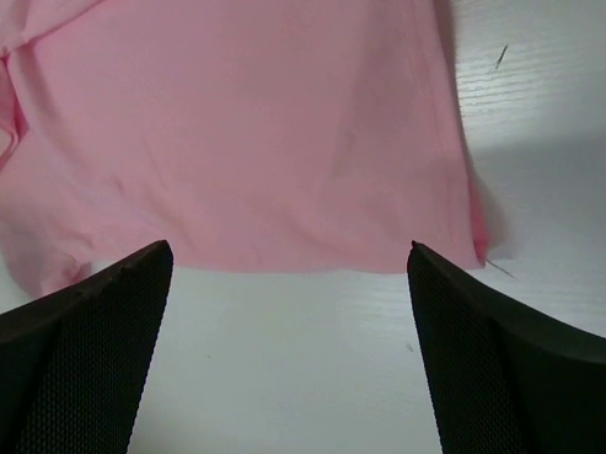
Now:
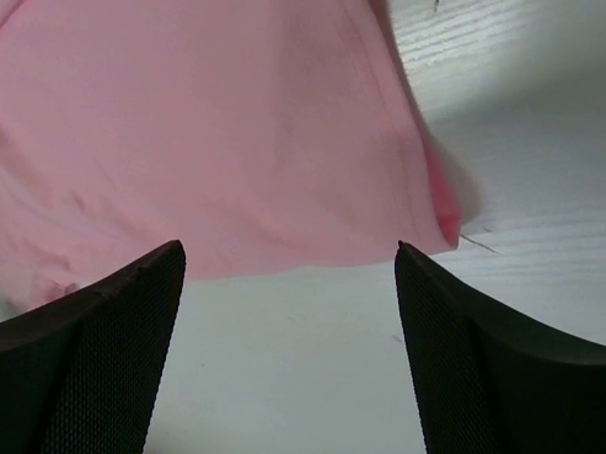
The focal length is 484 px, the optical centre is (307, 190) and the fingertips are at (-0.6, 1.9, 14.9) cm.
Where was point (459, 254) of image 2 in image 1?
[483, 273]
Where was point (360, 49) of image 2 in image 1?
[427, 87]
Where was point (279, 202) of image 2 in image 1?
[325, 208]
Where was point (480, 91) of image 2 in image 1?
[522, 139]
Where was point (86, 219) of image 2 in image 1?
[123, 202]
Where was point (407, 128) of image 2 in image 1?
[456, 159]
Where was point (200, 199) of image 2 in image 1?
[245, 197]
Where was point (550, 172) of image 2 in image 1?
[570, 215]
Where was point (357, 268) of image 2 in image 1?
[393, 277]
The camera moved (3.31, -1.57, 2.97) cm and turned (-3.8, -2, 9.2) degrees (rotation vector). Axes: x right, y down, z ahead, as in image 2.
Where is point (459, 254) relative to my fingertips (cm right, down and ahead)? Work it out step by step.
In image 1: (483, 273)
Lens distortion: small
With the camera's turn undone = (483, 273) rotated by (3.8, 2, -9.2) degrees = (510, 211)
Parallax in x = 510 − 459 = 51 px
Pixels from centre = 510 − 307 = 203 px
Depth = (focal length × move right − pixels from centre × move ahead) ÷ parallax = (484 × 3.31 − 203 × 2.97) ÷ 51 = (1602.04 − 602.91) ÷ 51 = 999.13 ÷ 51 = 19.6 cm
Right of the camera = (x − centre x) × depth ÷ focal length = (459 − 307) × 19.6 ÷ 484 = 6.2 cm
Down from the camera = (y − centre y) × depth ÷ focal length = (254 − 190) × 19.6 ÷ 484 = 2.6 cm
Offset = (right, down, depth) − fingertips = (6.2, 2.6, 19.6) − (-0.6, 1.9, 14.9) = (6.8, 0.7, 4.7) cm
Between the fingers? no
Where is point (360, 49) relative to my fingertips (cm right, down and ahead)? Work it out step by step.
In image 1: (427, 87)
Lens distortion: small
With the camera's turn undone = (427, 87) rotated by (3.8, 2, -9.2) degrees = (426, 32)
Parallax in x = 426 − 360 = 66 px
Pixels from centre = 426 − 307 = 119 px
Depth = (focal length × move right − pixels from centre × move ahead) ÷ parallax = (484 × 3.31 − 119 × 2.97) ÷ 66 = (1602.04 − 353.43) ÷ 66 = 1248.61 ÷ 66 = 18.9 cm
Right of the camera = (x − centre x) × depth ÷ focal length = (360 − 307) × 18.9 ÷ 484 = 2.1 cm
Down from the camera = (y − centre y) × depth ÷ focal length = (49 − 190) × 18.9 ÷ 484 = -5.5 cm
Offset = (right, down, depth) − fingertips = (2.1, -5.5, 18.9) − (-0.6, 1.9, 14.9) = (2.7, -7.4, 4.0) cm
Between the fingers? no
